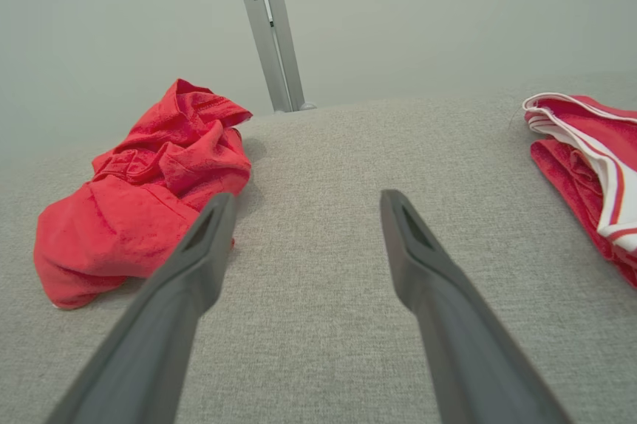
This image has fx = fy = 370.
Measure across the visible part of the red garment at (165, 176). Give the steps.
Real span ≈ 20.5 cm
Endpoints: (45, 292), (239, 106)
Span in the image = sqrt((239 - 45)^2 + (292 - 106)^2) = 269 px
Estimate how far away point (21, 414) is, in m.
0.197
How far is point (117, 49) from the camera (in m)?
0.768
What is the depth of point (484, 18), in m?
0.657
